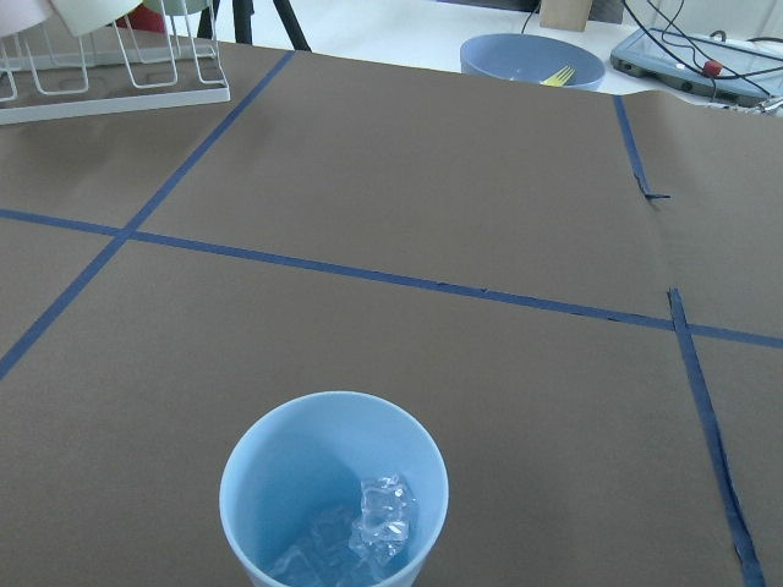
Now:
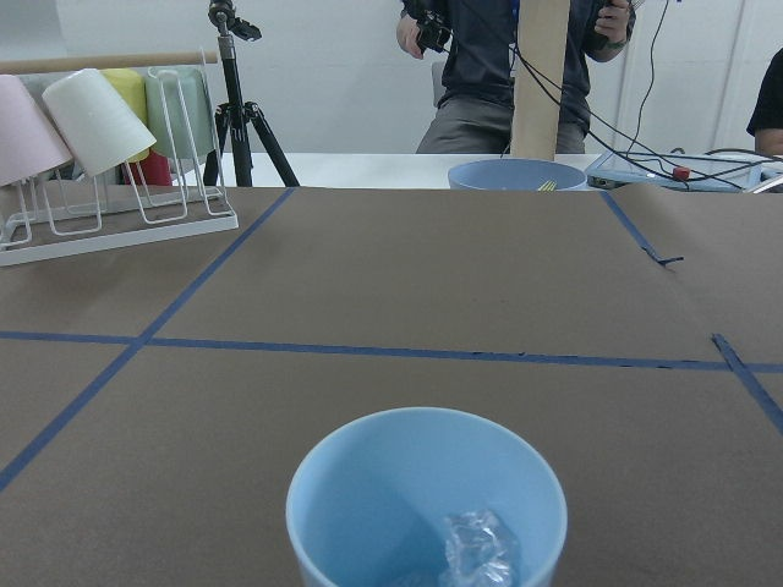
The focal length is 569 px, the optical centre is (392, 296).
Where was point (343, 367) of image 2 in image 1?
[313, 285]
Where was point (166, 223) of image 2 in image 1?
[156, 89]
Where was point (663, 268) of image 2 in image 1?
[648, 204]
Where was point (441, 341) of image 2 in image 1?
[410, 267]
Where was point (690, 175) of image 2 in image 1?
[721, 72]
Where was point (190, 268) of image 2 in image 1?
[177, 149]
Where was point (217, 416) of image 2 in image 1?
[191, 326]
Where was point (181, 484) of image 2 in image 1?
[155, 393]
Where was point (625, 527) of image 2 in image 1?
[530, 476]
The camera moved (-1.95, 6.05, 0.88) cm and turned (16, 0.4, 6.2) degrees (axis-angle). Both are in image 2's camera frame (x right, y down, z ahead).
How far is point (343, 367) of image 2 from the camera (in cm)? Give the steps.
Match in image 1: (313, 285)
Lens distortion: small
Without the rotation = (313, 285) rotated by (-16, -0.4, -6.2) degrees = (314, 456)
Parallax in y = 456 - 367 = 89 px
Pixels from centre = 456 - 296 = 160 px
Depth = (focal length × move down - pixels from centre × move ahead) / parallax = (569 × 6.05 - 160 × 0.88) / 89 = (3442.45 - 140.8) / 89 = 3301.65 / 89 = 37.1 cm
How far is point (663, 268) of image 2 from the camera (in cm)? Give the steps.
Match in image 1: (648, 204)
Lens distortion: small
Without the rotation = (648, 204) rotated by (-16, -0.4, -6.2) degrees = (637, 337)
Parallax in y = 337 - 268 = 69 px
Pixels from centre = 337 - 296 = 41 px
Depth = (focal length × move down - pixels from centre × move ahead) / parallax = (569 × 6.05 - 41 × 0.88) / 69 = (3442.45 - 36.08) / 69 = 3406.37 / 69 = 49.4 cm
